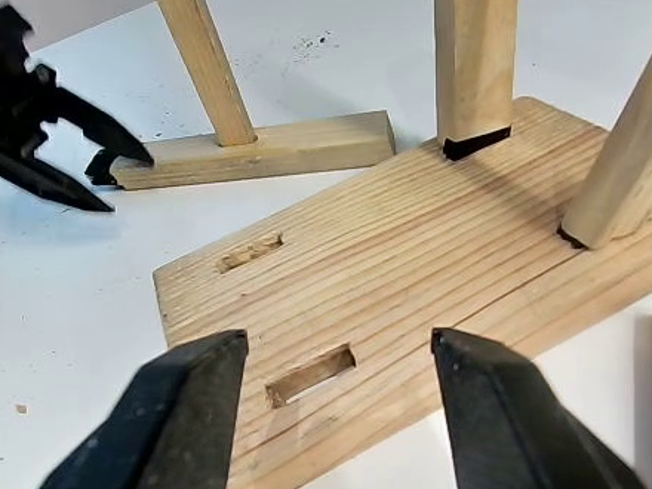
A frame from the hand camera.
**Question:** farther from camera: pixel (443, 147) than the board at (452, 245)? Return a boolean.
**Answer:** true

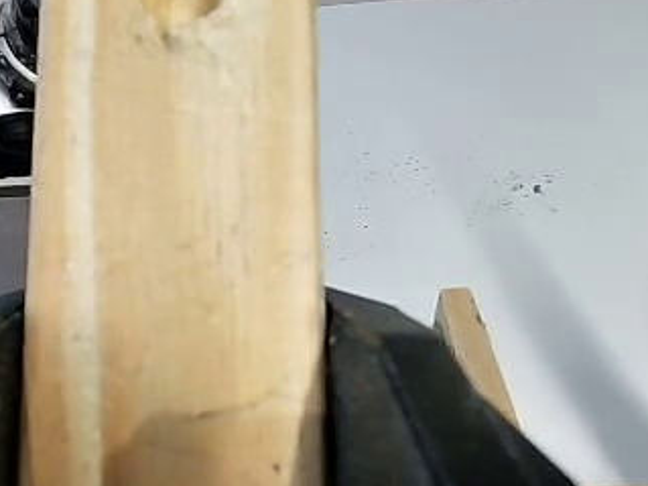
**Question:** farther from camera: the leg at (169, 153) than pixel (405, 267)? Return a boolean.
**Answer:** false

